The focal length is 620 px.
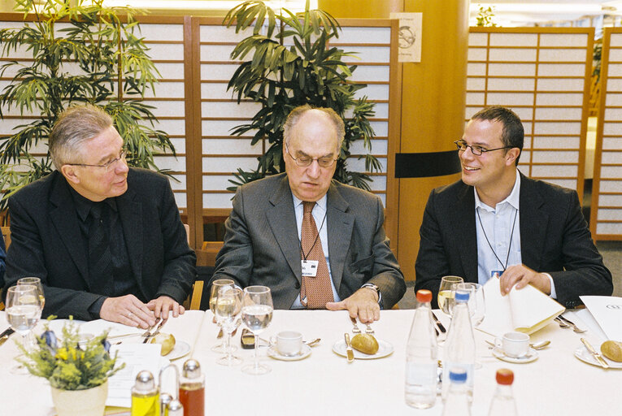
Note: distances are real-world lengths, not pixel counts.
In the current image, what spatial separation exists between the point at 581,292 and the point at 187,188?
2.78 m

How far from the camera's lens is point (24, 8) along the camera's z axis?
3715 millimetres

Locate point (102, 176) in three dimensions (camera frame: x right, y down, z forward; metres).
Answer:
(-0.78, -0.12, 2.33)

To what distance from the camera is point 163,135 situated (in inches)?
157

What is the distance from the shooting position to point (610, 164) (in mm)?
6668

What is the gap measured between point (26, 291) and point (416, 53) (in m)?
3.96

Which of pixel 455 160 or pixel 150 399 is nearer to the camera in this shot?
pixel 150 399

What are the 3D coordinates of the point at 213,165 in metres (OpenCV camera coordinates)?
(-0.70, -0.30, 4.43)

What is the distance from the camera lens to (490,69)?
662 cm

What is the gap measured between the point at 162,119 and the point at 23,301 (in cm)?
287

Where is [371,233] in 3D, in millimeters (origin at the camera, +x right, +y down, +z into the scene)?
(256, 107, 2605)

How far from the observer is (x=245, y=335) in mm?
1790

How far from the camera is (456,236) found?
2662mm

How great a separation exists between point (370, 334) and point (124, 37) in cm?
329

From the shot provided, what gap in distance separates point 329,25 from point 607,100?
393cm

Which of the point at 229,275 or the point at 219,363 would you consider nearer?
the point at 219,363

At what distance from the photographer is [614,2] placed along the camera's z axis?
364 inches

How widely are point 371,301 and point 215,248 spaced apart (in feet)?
7.80

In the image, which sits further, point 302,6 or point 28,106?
point 302,6

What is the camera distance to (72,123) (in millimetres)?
2314

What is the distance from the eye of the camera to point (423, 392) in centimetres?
144

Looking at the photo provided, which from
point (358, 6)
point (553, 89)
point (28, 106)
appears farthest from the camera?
point (553, 89)

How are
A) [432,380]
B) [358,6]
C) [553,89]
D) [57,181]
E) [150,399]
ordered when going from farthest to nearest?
[553,89], [358,6], [57,181], [432,380], [150,399]
